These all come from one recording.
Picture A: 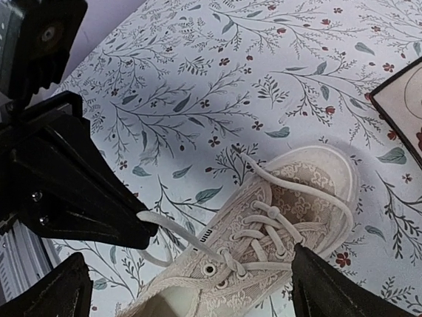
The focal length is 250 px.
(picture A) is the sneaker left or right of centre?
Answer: right
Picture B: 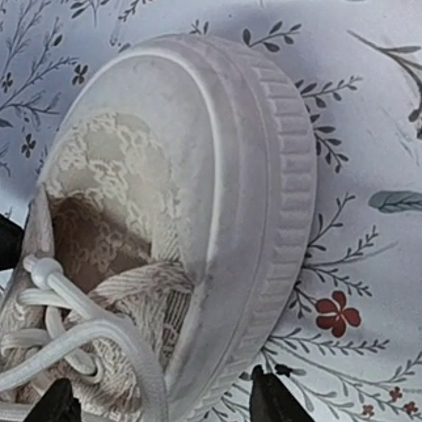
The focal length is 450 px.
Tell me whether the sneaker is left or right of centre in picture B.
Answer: left
